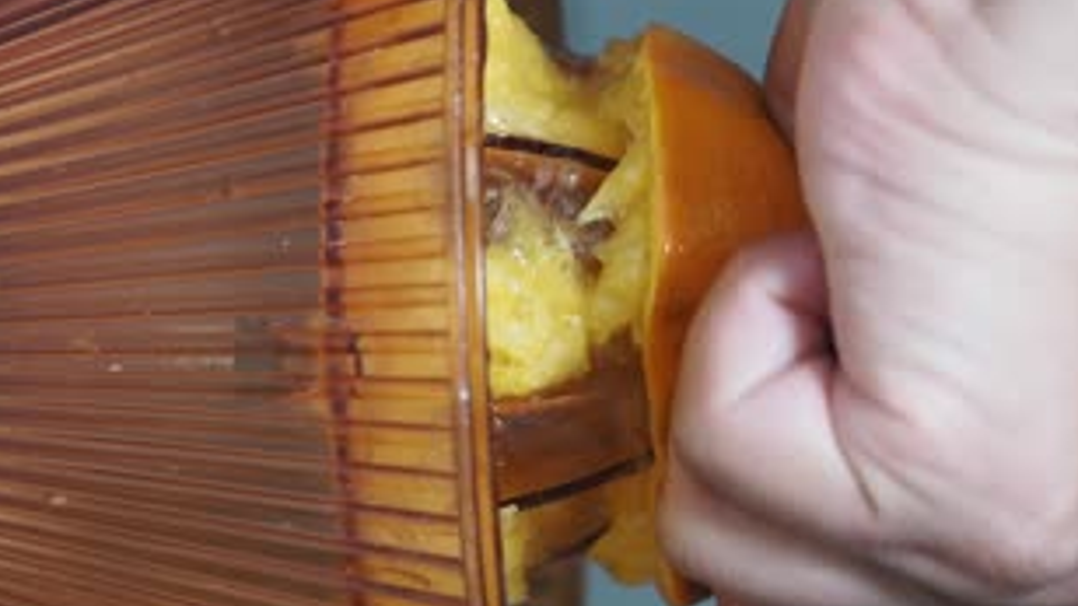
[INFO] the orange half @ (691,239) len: 7 cm
